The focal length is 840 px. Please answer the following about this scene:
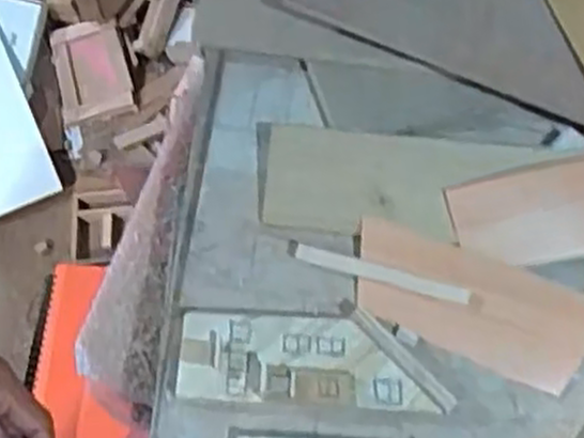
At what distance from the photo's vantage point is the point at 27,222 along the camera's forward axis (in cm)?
148.0

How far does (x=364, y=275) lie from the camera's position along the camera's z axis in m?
0.680

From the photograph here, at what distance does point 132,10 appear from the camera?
160.7 centimetres

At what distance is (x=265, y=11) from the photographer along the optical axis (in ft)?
2.435

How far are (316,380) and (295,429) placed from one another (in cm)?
3.9

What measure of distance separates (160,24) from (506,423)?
45.63 inches

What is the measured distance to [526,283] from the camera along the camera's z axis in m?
0.678

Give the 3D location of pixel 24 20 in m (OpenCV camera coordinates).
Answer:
(-0.514, -0.380, 1.551)

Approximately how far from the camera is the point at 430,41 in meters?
0.732

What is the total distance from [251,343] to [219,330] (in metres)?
0.026

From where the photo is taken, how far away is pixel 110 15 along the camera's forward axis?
5.213 feet

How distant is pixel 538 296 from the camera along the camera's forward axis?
67.6cm

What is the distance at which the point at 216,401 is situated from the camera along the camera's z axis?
644mm

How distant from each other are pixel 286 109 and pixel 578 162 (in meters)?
0.245

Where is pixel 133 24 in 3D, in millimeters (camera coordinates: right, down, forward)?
(-313, -384, 1607)

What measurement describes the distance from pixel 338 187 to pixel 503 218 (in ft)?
0.435

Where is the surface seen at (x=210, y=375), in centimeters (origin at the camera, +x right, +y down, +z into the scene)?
(-6.2, 11.5, 63.2)
